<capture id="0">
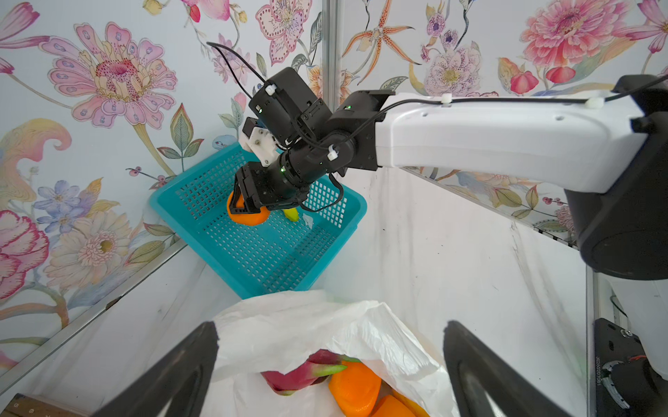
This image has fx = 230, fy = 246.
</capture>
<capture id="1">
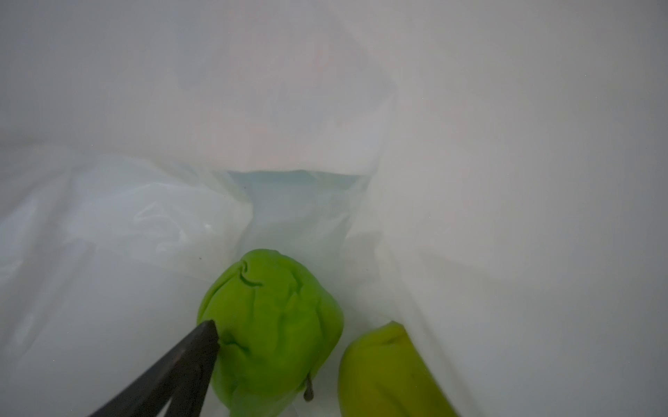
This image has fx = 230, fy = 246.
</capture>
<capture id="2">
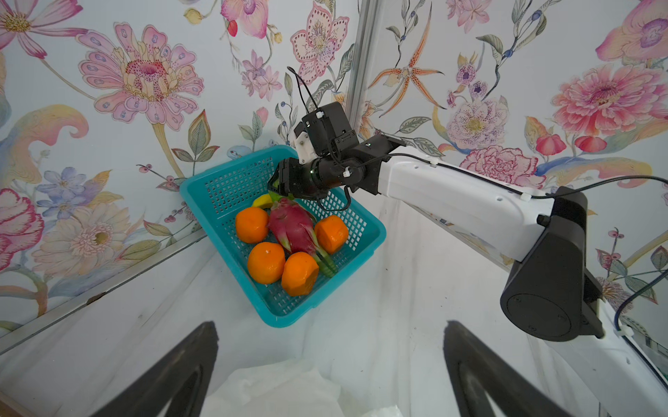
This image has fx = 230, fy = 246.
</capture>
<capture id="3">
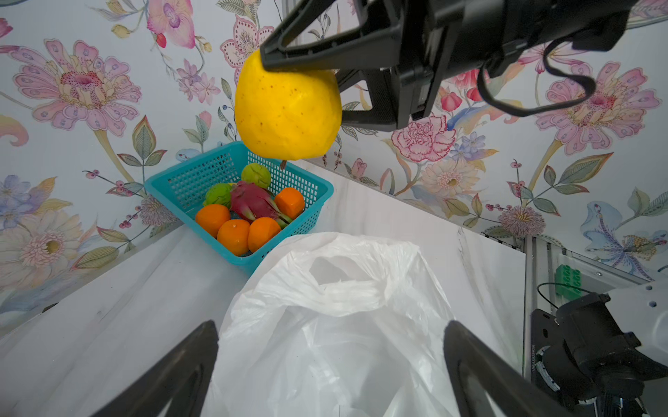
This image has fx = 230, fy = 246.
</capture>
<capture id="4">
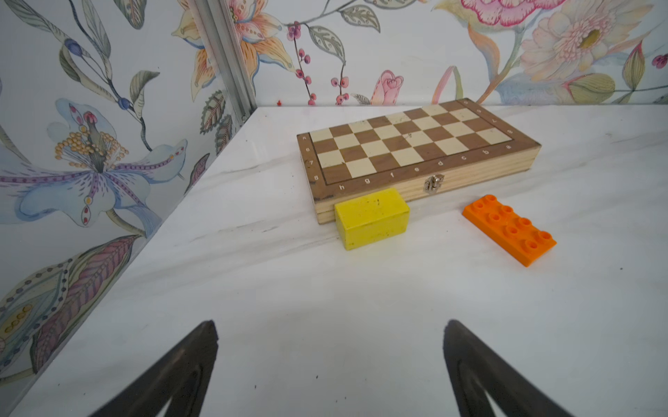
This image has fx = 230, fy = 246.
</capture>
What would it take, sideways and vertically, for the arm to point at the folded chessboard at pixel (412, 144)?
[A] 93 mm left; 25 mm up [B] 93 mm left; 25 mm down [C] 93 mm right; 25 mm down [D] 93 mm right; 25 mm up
D
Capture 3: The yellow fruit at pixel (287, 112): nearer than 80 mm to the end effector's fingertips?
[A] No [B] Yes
A
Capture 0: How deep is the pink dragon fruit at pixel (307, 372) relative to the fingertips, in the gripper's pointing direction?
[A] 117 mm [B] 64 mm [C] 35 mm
A
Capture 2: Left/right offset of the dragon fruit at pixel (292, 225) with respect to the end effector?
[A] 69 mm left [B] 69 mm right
A
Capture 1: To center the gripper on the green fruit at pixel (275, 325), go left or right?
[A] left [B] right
A
